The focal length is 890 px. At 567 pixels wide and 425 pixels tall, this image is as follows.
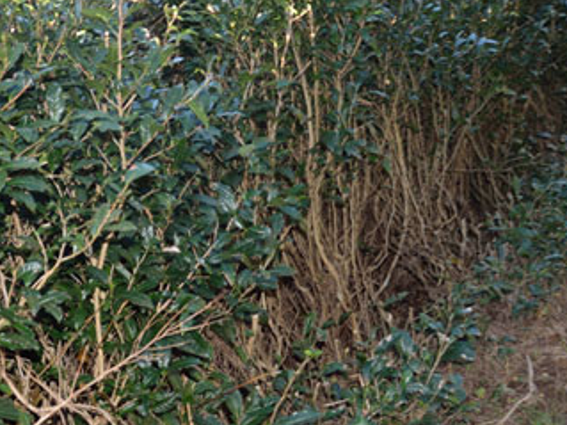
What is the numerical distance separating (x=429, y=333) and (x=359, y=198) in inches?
26.4

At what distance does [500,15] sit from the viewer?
5205 mm

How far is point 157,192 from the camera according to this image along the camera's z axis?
235cm

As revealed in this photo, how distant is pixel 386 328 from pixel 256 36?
4.82ft

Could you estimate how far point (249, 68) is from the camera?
11.1 feet

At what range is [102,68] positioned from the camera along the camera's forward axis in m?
2.20

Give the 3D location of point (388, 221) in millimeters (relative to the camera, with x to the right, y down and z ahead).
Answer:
(502, 39, 4415)

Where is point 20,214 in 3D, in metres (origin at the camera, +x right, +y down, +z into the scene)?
(-0.71, 0.01, 2.34)

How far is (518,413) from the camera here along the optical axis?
377 cm

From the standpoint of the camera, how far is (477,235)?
5.13m

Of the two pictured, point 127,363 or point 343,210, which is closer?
point 127,363

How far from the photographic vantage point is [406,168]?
4532 mm

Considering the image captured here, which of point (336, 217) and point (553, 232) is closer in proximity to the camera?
point (336, 217)

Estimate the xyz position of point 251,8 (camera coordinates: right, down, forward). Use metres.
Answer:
(-0.12, -0.76, 3.28)

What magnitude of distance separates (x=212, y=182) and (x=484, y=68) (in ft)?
8.71

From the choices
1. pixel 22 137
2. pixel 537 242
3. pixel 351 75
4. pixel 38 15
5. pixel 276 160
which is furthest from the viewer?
pixel 537 242

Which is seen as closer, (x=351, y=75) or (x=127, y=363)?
(x=127, y=363)

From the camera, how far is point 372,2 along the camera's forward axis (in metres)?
3.73

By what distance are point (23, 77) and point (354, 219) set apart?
2156mm

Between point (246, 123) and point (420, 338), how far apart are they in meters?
1.45

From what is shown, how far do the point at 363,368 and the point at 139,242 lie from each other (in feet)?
4.32

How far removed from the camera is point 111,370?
7.52 ft

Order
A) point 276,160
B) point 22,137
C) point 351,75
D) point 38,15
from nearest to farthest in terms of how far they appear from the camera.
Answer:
point 22,137, point 38,15, point 276,160, point 351,75
